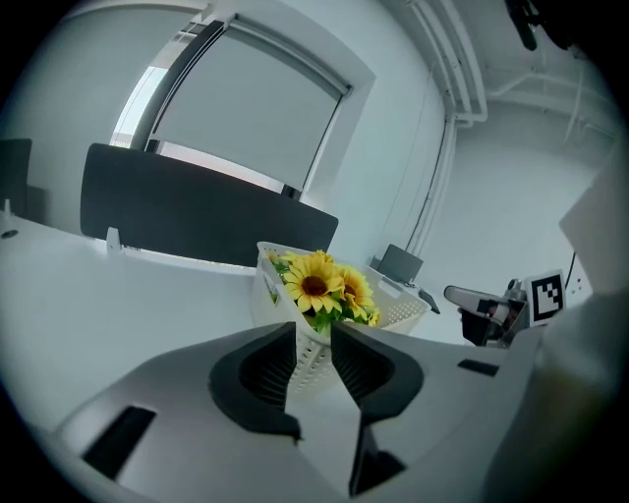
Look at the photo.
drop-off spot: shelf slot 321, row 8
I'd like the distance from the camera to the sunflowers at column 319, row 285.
around 7.9 inches

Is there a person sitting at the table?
No, nobody is there.

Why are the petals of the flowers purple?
The petals are actually yellow, not purple.

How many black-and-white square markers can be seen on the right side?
There is one black-and-white square marker.

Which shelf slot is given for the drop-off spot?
Slot 321

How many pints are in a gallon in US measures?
There are eight US pints in one US gallon.

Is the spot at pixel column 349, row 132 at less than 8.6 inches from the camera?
no

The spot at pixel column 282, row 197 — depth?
around 15.5 inches

